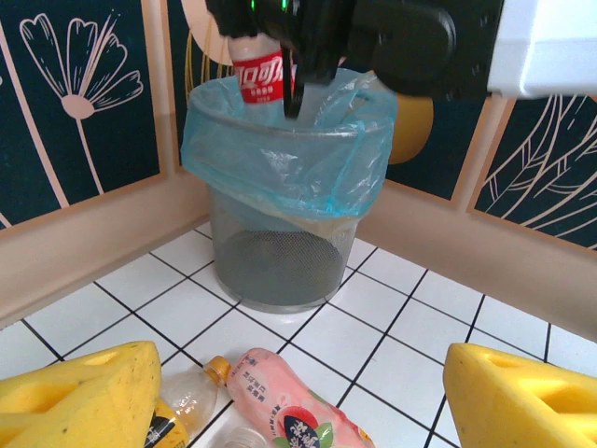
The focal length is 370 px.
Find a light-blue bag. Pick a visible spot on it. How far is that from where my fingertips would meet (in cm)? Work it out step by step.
Where the fingertips would meet: pixel (302, 360), depth: about 9.4 cm
Light-blue bag: pixel (315, 167), depth: about 39.3 cm
Forward = object depth - fingertip depth = 39.3 - 9.4 = 29.9 cm
Right of the fingertips: about 1.9 cm
Down from the fingertips: about -9.6 cm
Straight-line distance = sqrt(forward^2 + right^2 + down^2) = sqrt(29.9^2 + 1.9^2 + (-9.6)^2) = 31.5 cm
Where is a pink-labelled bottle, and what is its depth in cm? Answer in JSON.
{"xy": [293, 417], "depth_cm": 35.4}
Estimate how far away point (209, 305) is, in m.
0.543
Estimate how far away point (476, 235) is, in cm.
66.3
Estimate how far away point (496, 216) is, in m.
0.629
